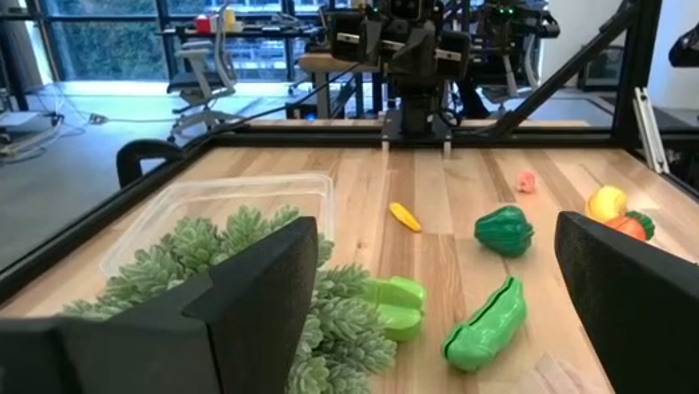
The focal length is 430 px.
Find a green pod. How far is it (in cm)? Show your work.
Pixel: (478, 339)
Edge pixels: (476, 313), (506, 346)
Size in the image = √((506 − 476)² + (346 − 313)²) = 45 px
Actual size ≈ 3.0 cm
Depth = focal length × actual size / size in the image = 430 × 3.0 / 45 = 28.7 cm
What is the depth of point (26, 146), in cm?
331.3
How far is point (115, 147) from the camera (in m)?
3.400
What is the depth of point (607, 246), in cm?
8.4
